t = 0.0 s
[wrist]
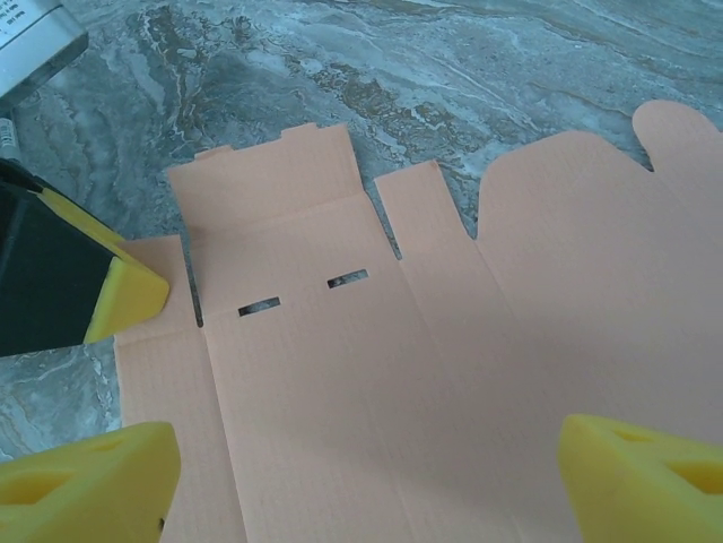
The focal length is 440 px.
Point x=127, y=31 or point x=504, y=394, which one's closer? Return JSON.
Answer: {"result": "point x=504, y=394"}
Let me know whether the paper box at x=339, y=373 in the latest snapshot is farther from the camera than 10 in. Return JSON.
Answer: {"result": false}
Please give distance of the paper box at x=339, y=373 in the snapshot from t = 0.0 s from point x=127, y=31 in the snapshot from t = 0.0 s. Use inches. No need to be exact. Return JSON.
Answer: {"result_in": 12}
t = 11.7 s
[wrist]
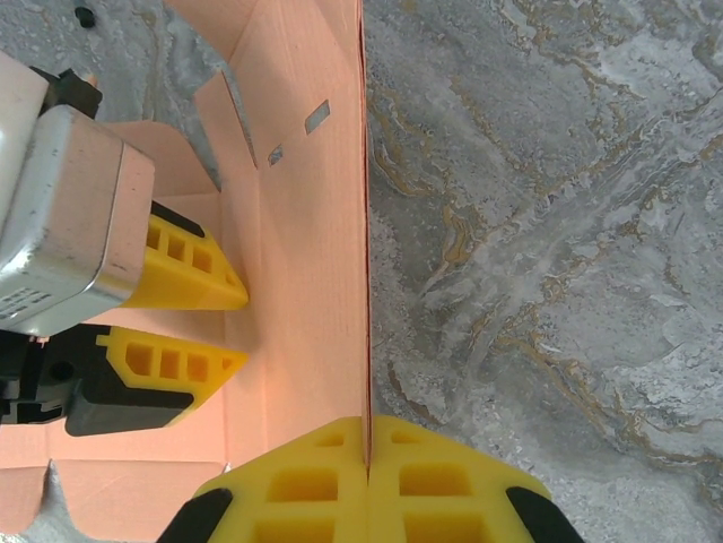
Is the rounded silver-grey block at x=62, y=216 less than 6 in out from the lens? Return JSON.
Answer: {"result": true}
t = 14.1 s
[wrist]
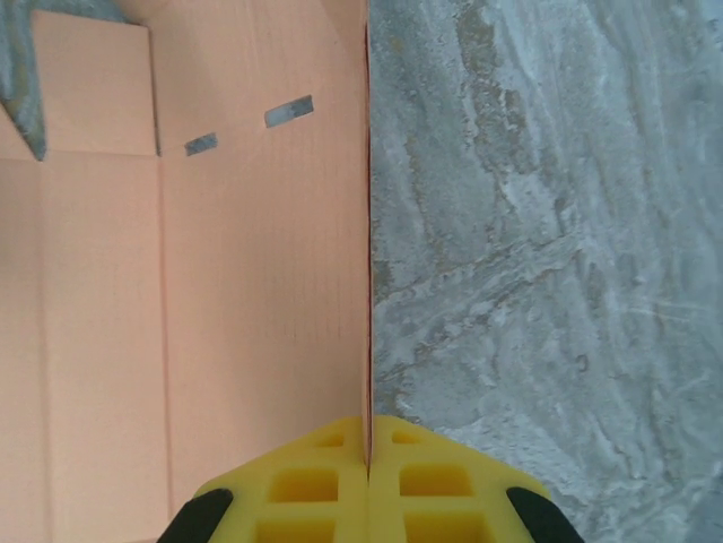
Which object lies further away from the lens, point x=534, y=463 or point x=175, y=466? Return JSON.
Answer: {"result": "point x=534, y=463"}
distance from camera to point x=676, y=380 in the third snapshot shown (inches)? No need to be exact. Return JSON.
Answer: {"result_in": 14}
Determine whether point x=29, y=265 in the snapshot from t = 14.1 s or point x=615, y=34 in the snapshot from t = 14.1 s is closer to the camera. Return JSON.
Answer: {"result": "point x=29, y=265 in the snapshot from t = 14.1 s"}
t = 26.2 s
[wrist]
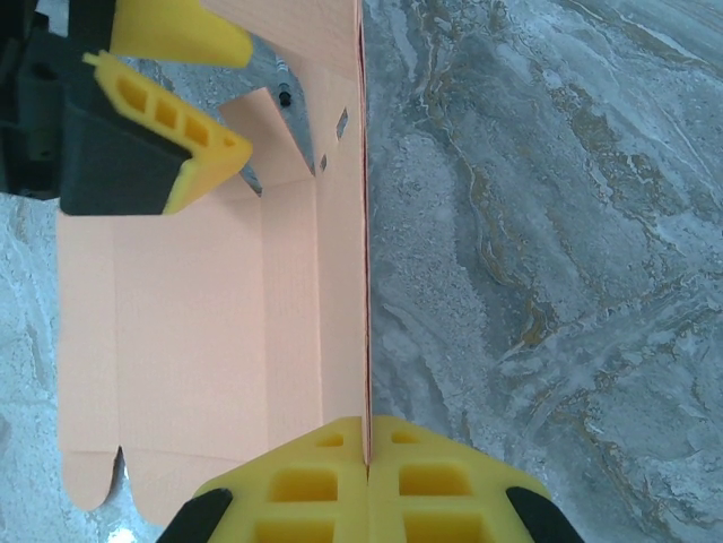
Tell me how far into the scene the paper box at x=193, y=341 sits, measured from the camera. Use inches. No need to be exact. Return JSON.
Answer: {"result_in": 10}
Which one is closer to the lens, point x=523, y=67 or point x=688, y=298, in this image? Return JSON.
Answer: {"result": "point x=688, y=298"}
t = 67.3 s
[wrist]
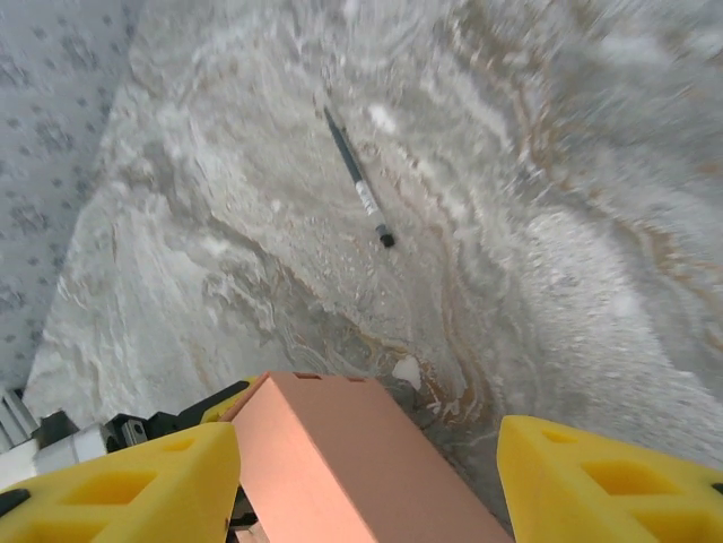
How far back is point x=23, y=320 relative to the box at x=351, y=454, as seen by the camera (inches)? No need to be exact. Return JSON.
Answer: {"result_in": 18}
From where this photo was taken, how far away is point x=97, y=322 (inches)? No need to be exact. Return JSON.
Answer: {"result_in": 20}
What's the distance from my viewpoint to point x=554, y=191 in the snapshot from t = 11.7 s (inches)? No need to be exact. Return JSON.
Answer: {"result_in": 8}
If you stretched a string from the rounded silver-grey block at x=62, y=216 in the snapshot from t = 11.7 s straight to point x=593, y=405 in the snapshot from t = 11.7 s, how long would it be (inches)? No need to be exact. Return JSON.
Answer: {"result_in": 9}
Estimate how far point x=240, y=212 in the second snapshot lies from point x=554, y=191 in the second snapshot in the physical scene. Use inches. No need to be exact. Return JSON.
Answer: {"result_in": 6}
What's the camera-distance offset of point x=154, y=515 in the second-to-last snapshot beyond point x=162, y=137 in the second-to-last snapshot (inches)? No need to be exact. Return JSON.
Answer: {"result_in": 4}
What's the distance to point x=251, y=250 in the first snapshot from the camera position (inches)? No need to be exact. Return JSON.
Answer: {"result_in": 9}
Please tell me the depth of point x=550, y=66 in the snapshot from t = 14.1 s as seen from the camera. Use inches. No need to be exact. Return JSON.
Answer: {"result_in": 11}
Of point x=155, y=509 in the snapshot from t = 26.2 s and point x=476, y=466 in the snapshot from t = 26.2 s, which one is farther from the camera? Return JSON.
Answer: {"result": "point x=155, y=509 in the snapshot from t = 26.2 s"}
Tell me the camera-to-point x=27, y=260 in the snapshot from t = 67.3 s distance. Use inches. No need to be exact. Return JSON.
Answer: {"result_in": 24}
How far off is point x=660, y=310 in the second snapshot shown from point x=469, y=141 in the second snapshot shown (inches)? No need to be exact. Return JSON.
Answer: {"result_in": 5}
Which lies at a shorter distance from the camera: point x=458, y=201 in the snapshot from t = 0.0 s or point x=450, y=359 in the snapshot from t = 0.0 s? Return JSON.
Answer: {"result": "point x=450, y=359 in the snapshot from t = 0.0 s"}
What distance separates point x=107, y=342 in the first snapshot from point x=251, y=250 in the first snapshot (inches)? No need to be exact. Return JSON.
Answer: {"result_in": 3}
